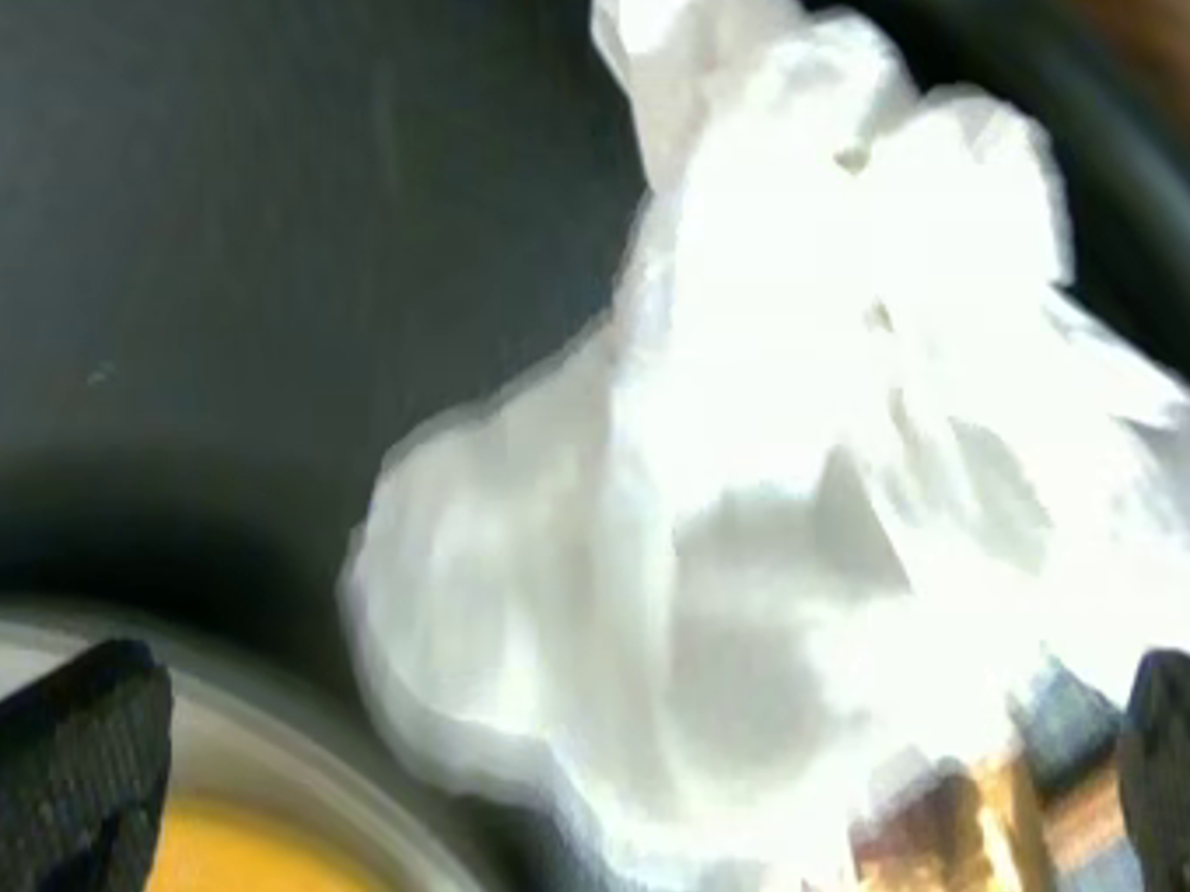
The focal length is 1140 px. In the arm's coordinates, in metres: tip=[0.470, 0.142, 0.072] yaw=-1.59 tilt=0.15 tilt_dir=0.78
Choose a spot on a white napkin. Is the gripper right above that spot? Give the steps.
White napkin: pixel (845, 487)
Going straight down, the gripper lands at: (665, 526)
Gap right in the picture ~ 0.019 m
Gap up in the picture ~ 0.002 m
Picture right, in the arm's axes = (cos(yaw), sin(yaw)) = (cos(-1.59), sin(-1.59)) = (-0.019, -1.000)
Picture up, in the arm's axes = (-sin(yaw), cos(yaw)) = (1.000, -0.019)
Move = gap right * picture right + gap up * picture up = 0.019 * (-0.019, -1.000) + 0.002 * (1.000, -0.019) = (0.002, -0.019) m
New position = tip + move = (0.470, 0.142) + (0.002, -0.019) = (0.472, 0.123) m
Length of the move = sqrt(0.002**2 + (-0.019)**2) = 0.019 m
Lined up (within 0.02 m)? 0.019 < 0.02, so yes
